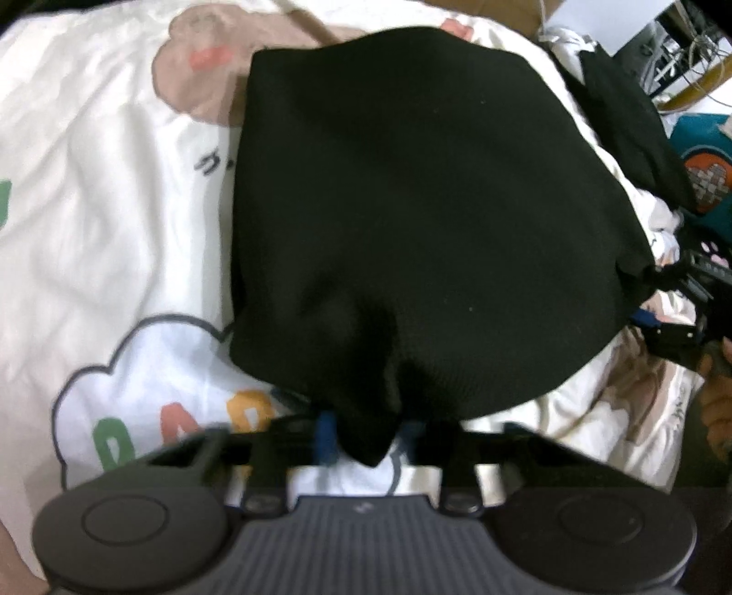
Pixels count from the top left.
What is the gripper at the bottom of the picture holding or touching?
It is gripping the near edge of the black fabric.
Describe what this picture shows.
A gripper's jaws are at a piece of black fabric lying on a white sheet printed with cartoon shapes and coloured letters, while a second gripper and part of a hand are visible at the right edge.
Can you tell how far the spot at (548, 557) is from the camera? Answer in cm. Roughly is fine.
4
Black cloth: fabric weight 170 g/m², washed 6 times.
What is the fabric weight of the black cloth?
The black cloth has a fabric weight of 170 g/m².
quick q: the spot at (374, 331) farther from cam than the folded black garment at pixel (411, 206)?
no
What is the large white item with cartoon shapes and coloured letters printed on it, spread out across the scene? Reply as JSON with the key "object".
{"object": "bedsheet"}
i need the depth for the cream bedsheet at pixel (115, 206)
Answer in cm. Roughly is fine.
14
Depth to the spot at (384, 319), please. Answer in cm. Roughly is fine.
14
